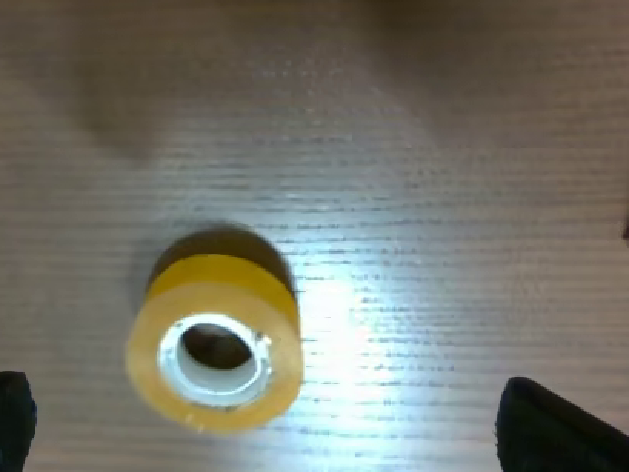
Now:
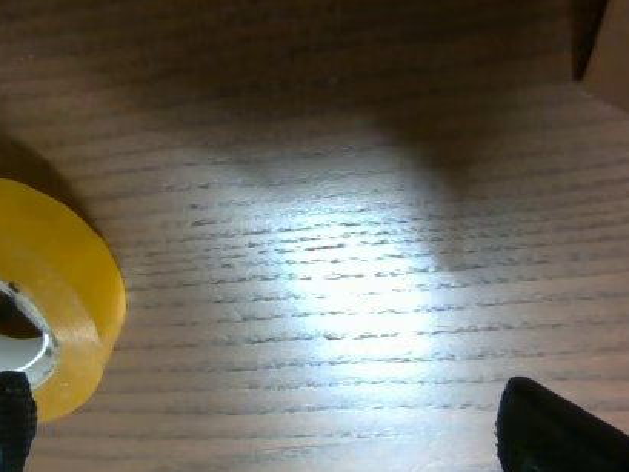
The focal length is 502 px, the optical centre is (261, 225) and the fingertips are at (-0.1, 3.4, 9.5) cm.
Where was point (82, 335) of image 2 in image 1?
[291, 360]
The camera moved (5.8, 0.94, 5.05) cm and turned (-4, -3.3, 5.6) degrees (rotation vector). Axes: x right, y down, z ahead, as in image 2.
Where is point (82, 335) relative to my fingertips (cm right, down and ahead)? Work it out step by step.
Match in image 1: (291, 360)
Lens distortion: small
With the camera's turn undone = (291, 360) rotated by (4, 3.3, -5.6) degrees = (331, 319)
Parallax in x = 331 - 82 = 249 px
Pixels from centre = 331 - 261 = 70 px
Depth = (focal length · move right - pixels from centre · move ahead) / parallax = (502 · 5.8 - 70 · 5.05) / 249 = (2911.6 - 353.5) / 249 = 2558.1 / 249 = 10.3 cm
Right of the camera = (x - centre x) · depth / focal length = (82 - 261) · 10.3 / 502 = -3.7 cm
Down from the camera = (y - centre y) · depth / focal length = (335 - 225) · 10.3 / 502 = 2.3 cm
From the fingertips = (right, down, depth) - fingertips = (-3.7, 2.3, 10.3) - (-0.1, 3.4, 9.5) = (-3.6, -1.1, 0.8) cm
Between the fingers? maybe
